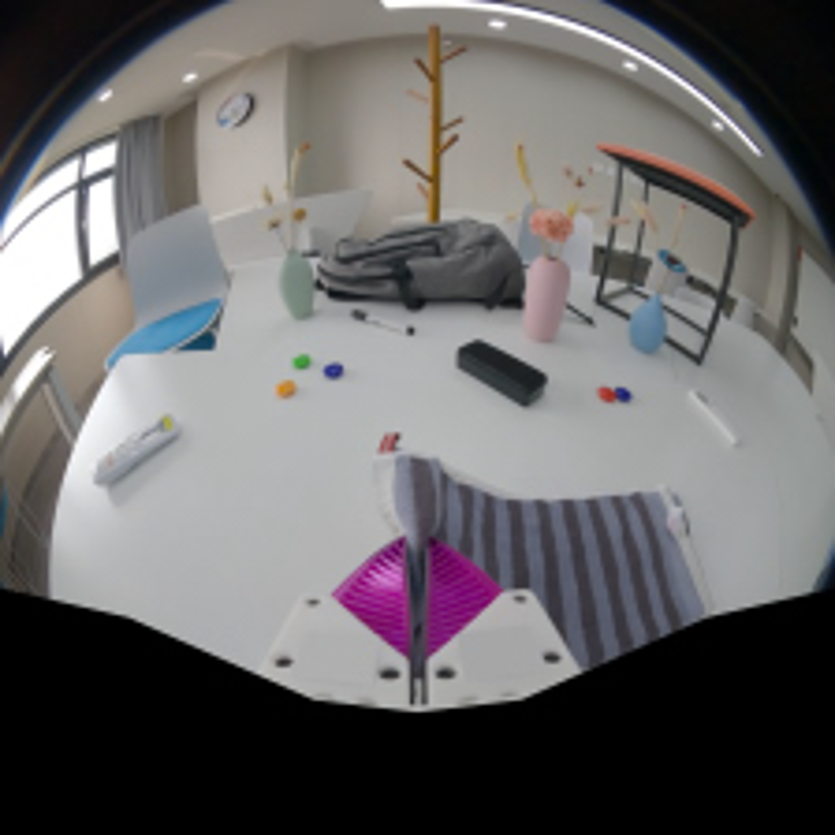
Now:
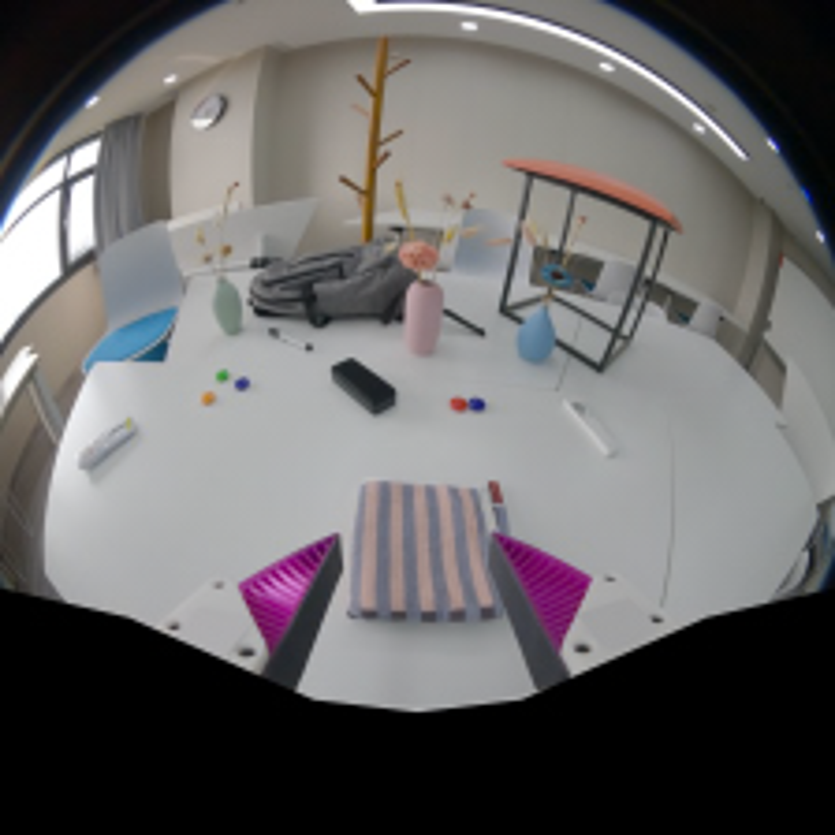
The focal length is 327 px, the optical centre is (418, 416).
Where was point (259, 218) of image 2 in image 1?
[306, 209]
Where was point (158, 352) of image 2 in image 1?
[203, 341]
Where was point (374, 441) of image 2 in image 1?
[534, 438]
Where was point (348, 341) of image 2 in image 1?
[454, 325]
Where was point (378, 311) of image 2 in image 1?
[481, 294]
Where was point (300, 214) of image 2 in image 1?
[351, 206]
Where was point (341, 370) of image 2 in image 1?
[471, 353]
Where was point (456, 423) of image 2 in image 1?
[610, 414]
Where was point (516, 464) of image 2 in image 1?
[676, 458]
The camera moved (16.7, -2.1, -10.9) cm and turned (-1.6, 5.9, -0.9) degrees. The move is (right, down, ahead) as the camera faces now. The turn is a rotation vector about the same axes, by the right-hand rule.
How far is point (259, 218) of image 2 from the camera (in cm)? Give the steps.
In image 1: (306, 209)
Lens distortion: too large to triangulate
Depth by eye ≈ 127.6 cm
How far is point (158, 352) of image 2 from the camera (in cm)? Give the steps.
In image 1: (203, 341)
Lens distortion: too large to triangulate
Depth by eye ≈ 77.5 cm
